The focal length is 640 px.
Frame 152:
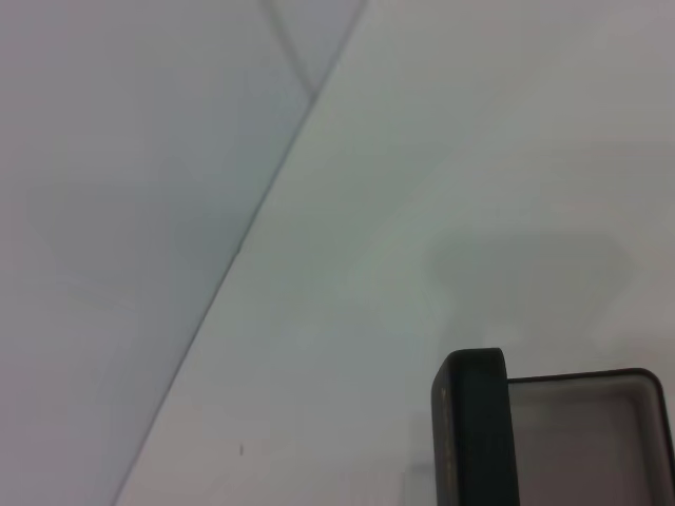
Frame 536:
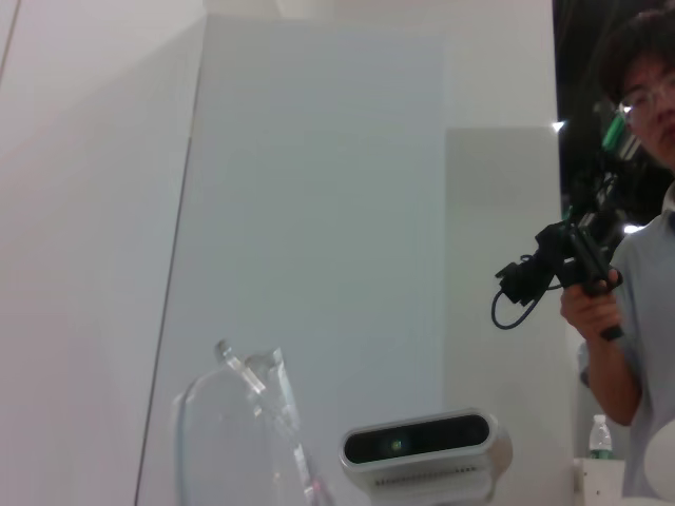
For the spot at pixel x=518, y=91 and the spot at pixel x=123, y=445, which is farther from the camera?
The spot at pixel x=518, y=91 lies farther out.
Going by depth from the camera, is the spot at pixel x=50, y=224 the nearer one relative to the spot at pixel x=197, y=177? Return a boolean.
True
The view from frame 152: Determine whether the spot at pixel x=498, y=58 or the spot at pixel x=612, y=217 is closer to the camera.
The spot at pixel x=612, y=217.
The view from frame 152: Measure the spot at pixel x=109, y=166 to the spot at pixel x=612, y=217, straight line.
I'd say 11.1 inches.
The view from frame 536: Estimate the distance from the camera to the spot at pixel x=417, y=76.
39.8 inches.
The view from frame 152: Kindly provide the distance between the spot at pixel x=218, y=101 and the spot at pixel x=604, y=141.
Around 9.5 inches.
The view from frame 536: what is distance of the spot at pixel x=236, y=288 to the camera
Estimated at 35.5 inches.
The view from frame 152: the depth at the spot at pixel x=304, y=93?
Around 19.8 inches.
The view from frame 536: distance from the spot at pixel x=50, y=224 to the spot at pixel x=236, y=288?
Roughly 12.4 inches in a straight line.
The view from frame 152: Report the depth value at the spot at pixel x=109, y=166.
About 13.7 inches.
